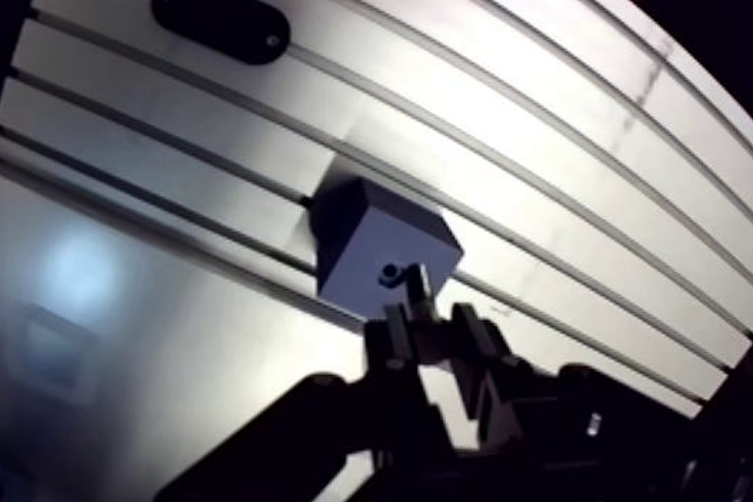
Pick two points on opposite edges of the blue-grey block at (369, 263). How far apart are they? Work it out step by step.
Real size ≈ 9.0 cm
Edge pixels: (348, 309), (402, 197)
Size in the image = √((402 - 348)² + (309 - 197)²) = 124 px
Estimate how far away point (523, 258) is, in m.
0.44
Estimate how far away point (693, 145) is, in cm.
39.8
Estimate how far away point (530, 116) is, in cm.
38.9
